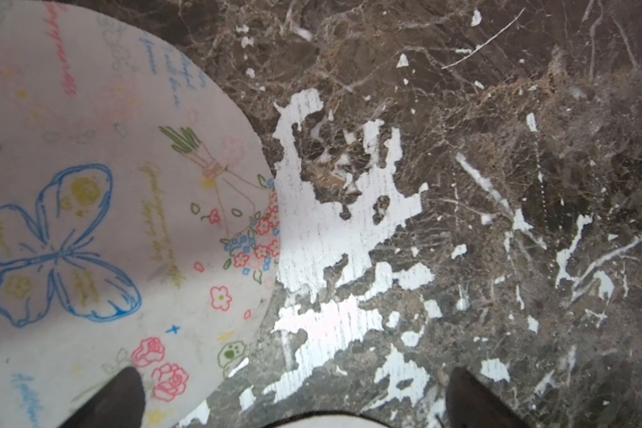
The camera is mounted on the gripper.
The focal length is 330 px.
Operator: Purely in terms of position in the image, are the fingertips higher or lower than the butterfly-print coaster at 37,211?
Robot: lower
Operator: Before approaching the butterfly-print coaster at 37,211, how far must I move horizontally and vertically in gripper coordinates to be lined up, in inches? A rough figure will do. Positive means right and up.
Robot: -4, 1
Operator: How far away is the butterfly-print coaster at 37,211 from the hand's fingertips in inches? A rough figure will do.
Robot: 4
